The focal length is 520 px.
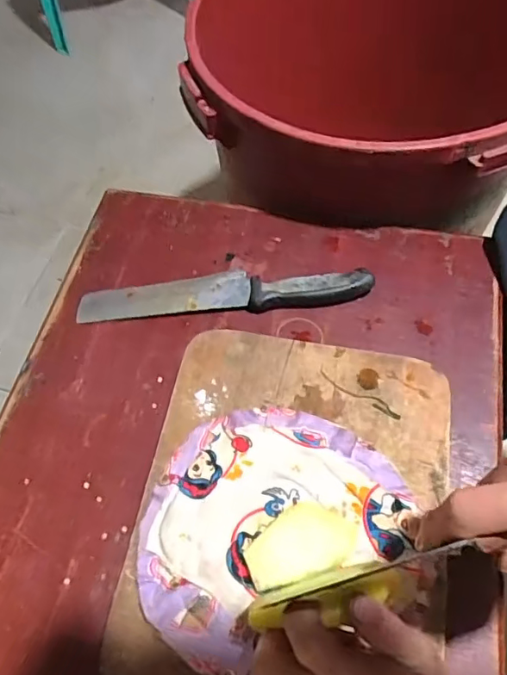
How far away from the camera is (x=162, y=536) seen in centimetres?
39.3

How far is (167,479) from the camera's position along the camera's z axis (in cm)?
41.5

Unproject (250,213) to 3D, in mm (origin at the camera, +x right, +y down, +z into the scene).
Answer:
(-3, -140, 585)

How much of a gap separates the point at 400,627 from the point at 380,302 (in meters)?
0.307

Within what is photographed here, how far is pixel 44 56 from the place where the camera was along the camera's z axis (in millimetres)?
1425

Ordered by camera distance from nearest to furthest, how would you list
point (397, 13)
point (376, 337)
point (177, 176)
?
point (376, 337) < point (397, 13) < point (177, 176)

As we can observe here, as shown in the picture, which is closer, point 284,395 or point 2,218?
point 284,395

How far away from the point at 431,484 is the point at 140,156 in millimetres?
1155

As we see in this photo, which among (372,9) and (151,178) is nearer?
(372,9)

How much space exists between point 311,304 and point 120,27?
4.387 ft

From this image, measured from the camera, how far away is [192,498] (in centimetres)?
40.4

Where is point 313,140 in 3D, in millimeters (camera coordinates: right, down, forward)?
(56, -185, 487)

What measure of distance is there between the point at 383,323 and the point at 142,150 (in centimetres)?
100.4

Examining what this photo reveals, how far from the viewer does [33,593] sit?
40.8 centimetres

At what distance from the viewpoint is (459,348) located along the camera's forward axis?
1.618 feet

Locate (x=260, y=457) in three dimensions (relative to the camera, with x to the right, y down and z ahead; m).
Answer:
(0.006, 0.097, 0.416)

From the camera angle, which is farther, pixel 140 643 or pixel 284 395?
pixel 284 395

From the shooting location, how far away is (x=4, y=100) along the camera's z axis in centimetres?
135.0

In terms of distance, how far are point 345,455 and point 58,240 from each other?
2.991 feet

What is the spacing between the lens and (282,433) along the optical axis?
1.410 feet

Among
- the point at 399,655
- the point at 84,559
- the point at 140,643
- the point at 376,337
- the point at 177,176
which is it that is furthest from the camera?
the point at 177,176

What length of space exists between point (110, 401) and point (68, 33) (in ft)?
4.471

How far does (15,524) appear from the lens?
43.5 cm
